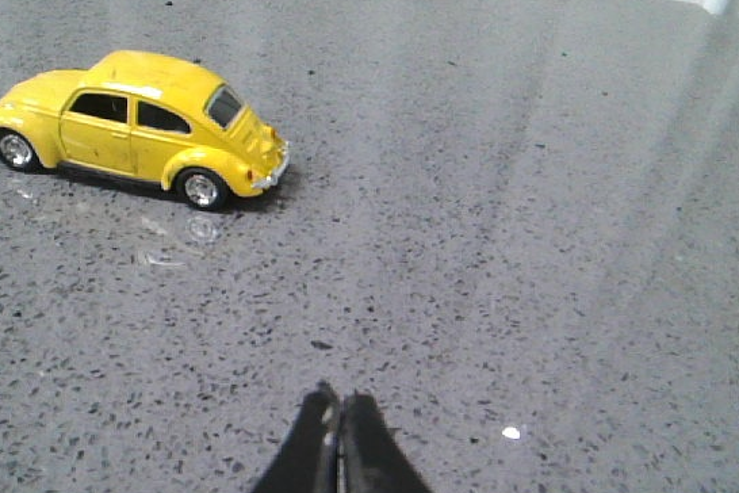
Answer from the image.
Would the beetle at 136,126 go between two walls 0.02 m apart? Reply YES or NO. NO.
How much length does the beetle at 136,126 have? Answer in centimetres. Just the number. 10.4
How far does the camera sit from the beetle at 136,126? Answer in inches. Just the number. 9.0
